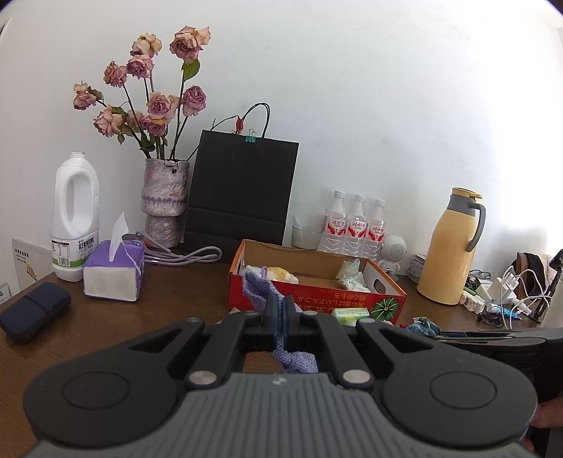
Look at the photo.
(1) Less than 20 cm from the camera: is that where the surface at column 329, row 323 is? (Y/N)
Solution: Y.
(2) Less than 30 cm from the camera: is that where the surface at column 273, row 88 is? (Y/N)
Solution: N.
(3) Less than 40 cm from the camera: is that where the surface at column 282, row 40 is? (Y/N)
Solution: N.
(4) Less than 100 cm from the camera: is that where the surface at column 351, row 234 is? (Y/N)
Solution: Y.
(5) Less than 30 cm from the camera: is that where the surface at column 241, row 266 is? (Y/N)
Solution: N.
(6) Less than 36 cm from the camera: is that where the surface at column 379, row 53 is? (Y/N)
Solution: N.
